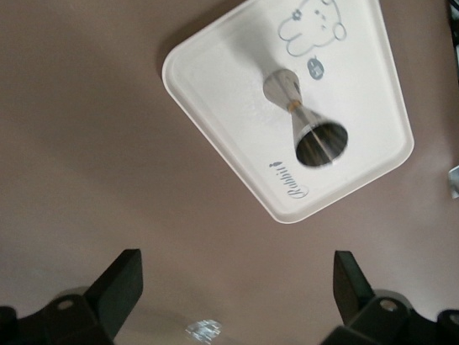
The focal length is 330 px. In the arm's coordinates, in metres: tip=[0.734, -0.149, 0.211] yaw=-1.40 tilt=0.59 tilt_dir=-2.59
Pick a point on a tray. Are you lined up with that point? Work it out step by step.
Tray: at (213, 68)
Going straight down, the gripper lands at: (195, 89)
Error right in the image ≈ 0.020 m
Error up in the image ≈ 0.020 m
Image right, in the arm's axes = (cos(yaw), sin(yaw)) = (cos(-1.40), sin(-1.40)) = (0.170, -0.985)
Image up, in the arm's axes = (-sin(yaw), cos(yaw)) = (0.985, 0.170)
Move = error right × image right + error up × image up = 0.020 × (0.170, -0.985) + 0.020 × (0.985, 0.170) = (0.023, -0.016) m
New position = tip + move = (0.734, -0.149) + (0.023, -0.016) = (0.757, -0.165) m
Distance to move = √(0.023² + (-0.016)²) = 0.028 m
Lined up (within 0.02 m)? 0.028 ≥ 0.02, so no
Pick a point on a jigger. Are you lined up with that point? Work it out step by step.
Jigger: at (303, 114)
Going straight down, the gripper lands at: (195, 89)
Error right in the image ≈ 0.085 m
Error up in the image ≈ 0.001 m
Image right, in the arm's axes = (cos(yaw), sin(yaw)) = (cos(-1.40), sin(-1.40)) = (0.170, -0.985)
Image up, in the arm's axes = (-sin(yaw), cos(yaw)) = (0.985, 0.170)
Move = error right × image right + error up × image up = 0.085 × (0.170, -0.985) + 0.001 × (0.985, 0.170) = (0.015, -0.084) m
New position = tip + move = (0.734, -0.149) + (0.015, -0.084) = (0.749, -0.233) m
Distance to move = √(0.015² + (-0.084)²) = 0.085 m
Lined up (within 0.02 m)? 0.085 ≥ 0.02, so no
